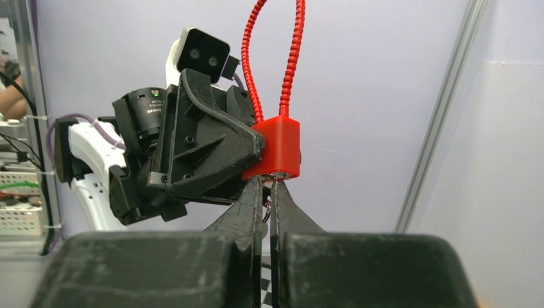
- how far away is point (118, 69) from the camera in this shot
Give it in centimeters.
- I'd say 61.1cm.
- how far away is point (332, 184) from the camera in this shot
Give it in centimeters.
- Depth: 83.2cm.
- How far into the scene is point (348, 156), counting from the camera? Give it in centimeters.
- I'd estimate 81.1cm.
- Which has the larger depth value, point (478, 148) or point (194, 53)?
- That's point (478, 148).
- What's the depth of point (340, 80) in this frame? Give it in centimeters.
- Maybe 72.7cm.
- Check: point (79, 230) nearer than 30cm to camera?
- no
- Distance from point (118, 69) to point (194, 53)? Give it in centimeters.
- Just about 46.6cm.
